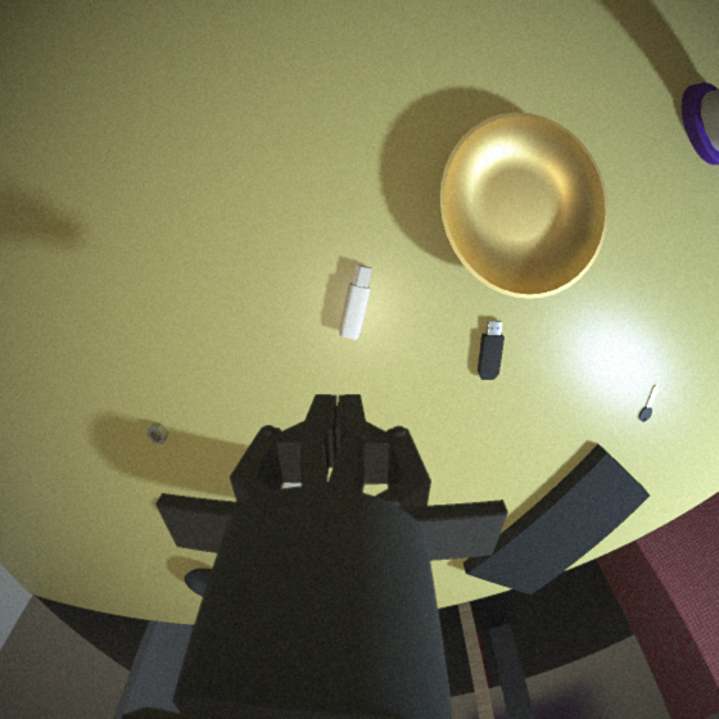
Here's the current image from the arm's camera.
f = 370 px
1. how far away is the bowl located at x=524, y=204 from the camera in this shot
Roughly 249 mm.
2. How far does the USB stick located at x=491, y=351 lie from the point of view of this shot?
Roughly 292 mm.
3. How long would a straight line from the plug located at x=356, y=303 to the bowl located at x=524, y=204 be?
Roughly 155 mm.
